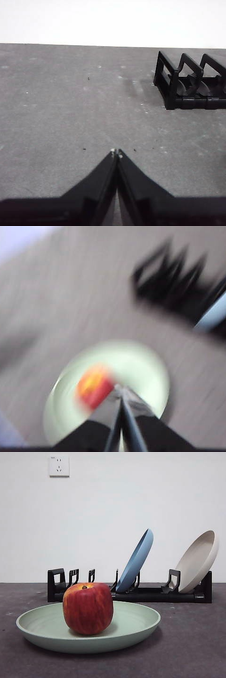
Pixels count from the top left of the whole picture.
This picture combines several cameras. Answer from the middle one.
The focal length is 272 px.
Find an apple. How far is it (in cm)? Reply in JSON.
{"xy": [94, 385], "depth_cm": 42.0}
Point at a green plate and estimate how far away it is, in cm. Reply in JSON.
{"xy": [135, 364], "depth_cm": 51.1}
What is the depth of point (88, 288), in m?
0.686
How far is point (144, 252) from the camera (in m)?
0.746
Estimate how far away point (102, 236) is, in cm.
83.8
